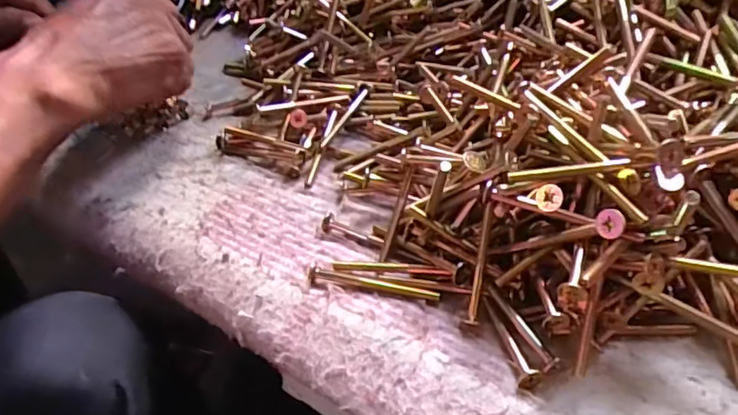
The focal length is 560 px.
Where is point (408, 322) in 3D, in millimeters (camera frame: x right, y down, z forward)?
(20, 58, 282)

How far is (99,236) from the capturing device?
36.6cm

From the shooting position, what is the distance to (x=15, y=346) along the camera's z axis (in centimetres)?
28.5

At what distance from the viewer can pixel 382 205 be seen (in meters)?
0.34

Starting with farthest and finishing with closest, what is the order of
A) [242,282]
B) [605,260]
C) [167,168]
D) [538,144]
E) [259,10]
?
[259,10], [167,168], [242,282], [538,144], [605,260]

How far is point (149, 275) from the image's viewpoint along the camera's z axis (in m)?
0.34

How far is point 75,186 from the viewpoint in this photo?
0.39 meters

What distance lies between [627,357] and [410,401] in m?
0.10

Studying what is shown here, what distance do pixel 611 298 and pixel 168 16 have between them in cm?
32.2

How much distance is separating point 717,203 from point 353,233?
18.4 centimetres

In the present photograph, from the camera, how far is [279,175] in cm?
37.5

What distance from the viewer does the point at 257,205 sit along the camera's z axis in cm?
35.7

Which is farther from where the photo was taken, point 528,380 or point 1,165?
point 1,165

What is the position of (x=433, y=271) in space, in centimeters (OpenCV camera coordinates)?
(3.4, 3.3, 29.2)

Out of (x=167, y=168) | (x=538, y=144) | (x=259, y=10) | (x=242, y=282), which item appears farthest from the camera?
(x=259, y=10)

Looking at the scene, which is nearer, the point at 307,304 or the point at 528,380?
the point at 528,380

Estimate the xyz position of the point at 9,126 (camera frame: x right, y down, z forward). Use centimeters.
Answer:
(-18.7, -4.2, 29.3)

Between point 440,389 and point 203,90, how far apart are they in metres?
0.31

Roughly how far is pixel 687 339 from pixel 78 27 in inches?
14.73

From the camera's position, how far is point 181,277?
324 mm

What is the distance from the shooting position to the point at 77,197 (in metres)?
0.38

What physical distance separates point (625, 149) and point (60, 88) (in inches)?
11.61

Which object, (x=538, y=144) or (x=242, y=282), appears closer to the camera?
(x=538, y=144)
